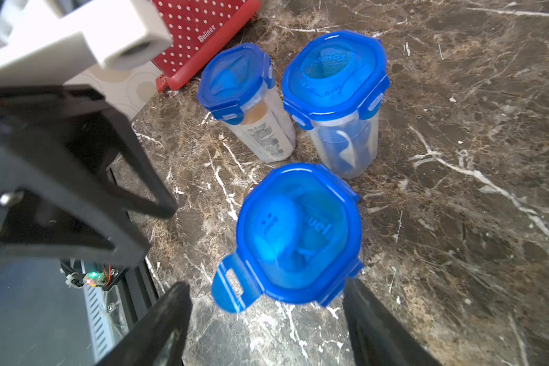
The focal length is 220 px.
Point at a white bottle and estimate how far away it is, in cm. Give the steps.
Position in the image: (264, 135)
Edge pixels: (211, 60), (296, 135)
Size in the image = √((296 - 211)² + (135 - 60)²) = 113 px
Real size ≈ 14.9 cm
Distance from the camera = focal length · real size / size in the image = 220 · 14.9 / 113 = 29.0 cm
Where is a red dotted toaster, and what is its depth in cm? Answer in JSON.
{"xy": [196, 11], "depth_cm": 45.7}
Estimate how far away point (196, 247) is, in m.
0.35
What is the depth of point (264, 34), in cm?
49.6
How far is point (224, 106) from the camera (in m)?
0.23
